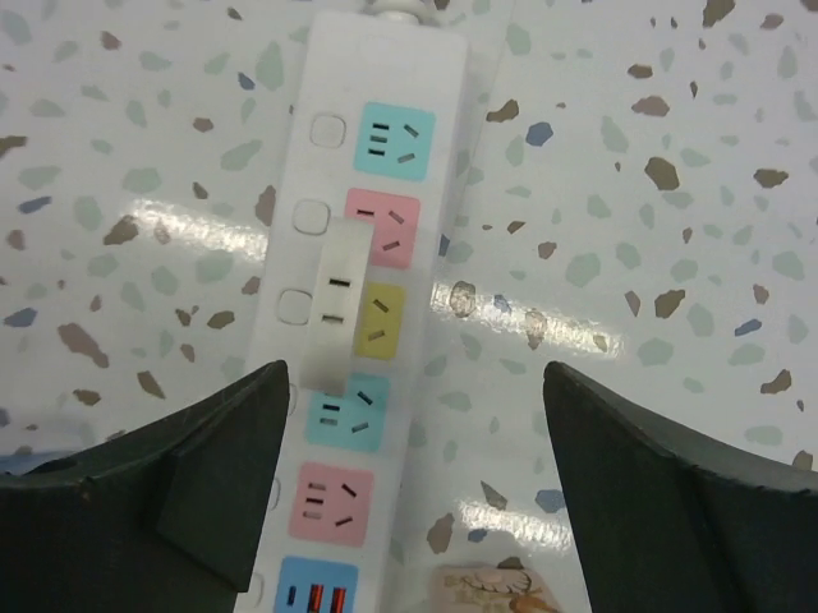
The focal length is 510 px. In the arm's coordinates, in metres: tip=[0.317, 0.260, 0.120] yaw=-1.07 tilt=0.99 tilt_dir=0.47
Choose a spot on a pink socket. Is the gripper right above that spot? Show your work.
Pink socket: pixel (393, 213)
Where the gripper would land: (408, 374)
Error right in the picture ≈ -0.007 m
Error up in the picture ≈ 0.073 m
Picture right, in the arm's axes = (cos(yaw), sin(yaw)) = (cos(-1.07), sin(-1.07)) = (0.480, -0.877)
Picture up, in the arm's axes = (-sin(yaw), cos(yaw)) = (0.877, 0.480)
Move = error right × picture right + error up × picture up = -0.007 × (0.480, -0.877) + 0.073 × (0.877, 0.480) = (0.061, 0.041) m
New position = tip + move = (0.317, 0.260) + (0.061, 0.041) = (0.378, 0.301) m
Distance to move = √(0.061² + 0.041²) = 0.073 m
Lined up (within 0.02 m)? 0.073 ≥ 0.02, so no
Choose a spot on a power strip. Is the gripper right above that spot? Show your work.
Power strip: pixel (371, 156)
Where the gripper would land: (408, 374)
Error right in the picture ≈ -0.017 m
Error up in the picture ≈ 0.100 m
Picture right, in the arm's axes = (cos(yaw), sin(yaw)) = (cos(-1.07), sin(-1.07)) = (0.480, -0.877)
Picture up, in the arm's axes = (-sin(yaw), cos(yaw)) = (0.877, 0.480)
Move = error right × picture right + error up × picture up = -0.017 × (0.480, -0.877) + 0.100 × (0.877, 0.480) = (0.080, 0.063) m
New position = tip + move = (0.317, 0.260) + (0.080, 0.063) = (0.397, 0.323) m
Distance to move = √(0.080² + 0.063²) = 0.102 m
Lined up (within 0.02 m)? 0.102 ≥ 0.02, so no
